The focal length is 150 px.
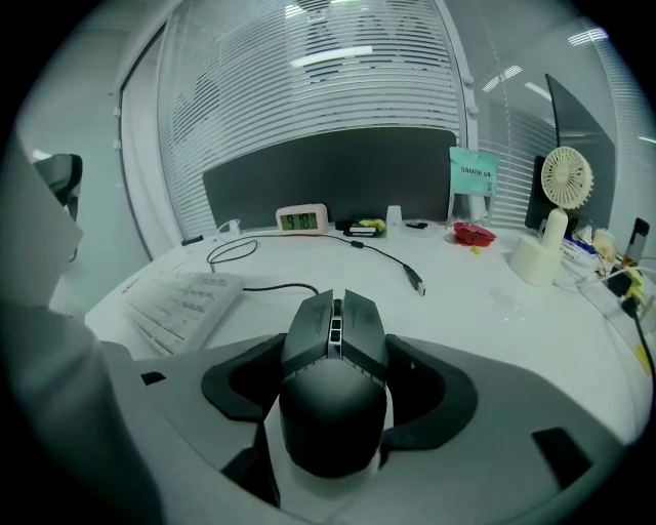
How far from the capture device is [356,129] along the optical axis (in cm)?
30.2

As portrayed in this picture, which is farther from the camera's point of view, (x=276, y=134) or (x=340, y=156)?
(x=276, y=134)

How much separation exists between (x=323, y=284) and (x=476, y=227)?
15.48 inches

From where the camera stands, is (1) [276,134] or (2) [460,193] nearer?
(2) [460,193]

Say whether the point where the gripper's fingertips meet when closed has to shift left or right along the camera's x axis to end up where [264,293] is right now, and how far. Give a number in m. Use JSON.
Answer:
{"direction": "left", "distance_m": 0.095}

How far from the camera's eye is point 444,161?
11.49 inches

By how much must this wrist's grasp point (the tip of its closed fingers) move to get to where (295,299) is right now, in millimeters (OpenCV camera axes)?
(-43, -2, 94)

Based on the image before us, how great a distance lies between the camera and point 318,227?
15.36 inches

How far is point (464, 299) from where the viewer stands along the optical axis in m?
0.160

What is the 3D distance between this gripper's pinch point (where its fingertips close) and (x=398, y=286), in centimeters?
13.6

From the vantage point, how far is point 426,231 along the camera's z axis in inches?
13.42

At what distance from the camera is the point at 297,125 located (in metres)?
0.369

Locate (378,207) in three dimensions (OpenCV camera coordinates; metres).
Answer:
(0.119, -0.142, 0.387)

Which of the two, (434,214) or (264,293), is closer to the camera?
(264,293)

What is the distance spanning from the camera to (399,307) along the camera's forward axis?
0.562 ft

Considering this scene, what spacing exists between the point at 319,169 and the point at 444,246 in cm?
34.7

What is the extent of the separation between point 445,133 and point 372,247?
33.8 cm

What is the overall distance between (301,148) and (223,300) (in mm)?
391

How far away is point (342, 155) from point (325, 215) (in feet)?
0.523

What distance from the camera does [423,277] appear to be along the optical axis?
210 mm

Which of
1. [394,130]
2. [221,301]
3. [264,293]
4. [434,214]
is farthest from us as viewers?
[434,214]

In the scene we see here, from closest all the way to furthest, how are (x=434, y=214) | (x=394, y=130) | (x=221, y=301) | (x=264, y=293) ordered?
1. (x=221, y=301)
2. (x=264, y=293)
3. (x=394, y=130)
4. (x=434, y=214)

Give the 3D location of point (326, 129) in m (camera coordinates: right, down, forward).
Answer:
(-0.020, -0.376, 0.364)

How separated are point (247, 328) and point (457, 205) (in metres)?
0.506

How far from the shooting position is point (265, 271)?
10.77 inches

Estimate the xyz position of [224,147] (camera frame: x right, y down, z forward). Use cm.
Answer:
(-39.8, -42.1, 42.3)
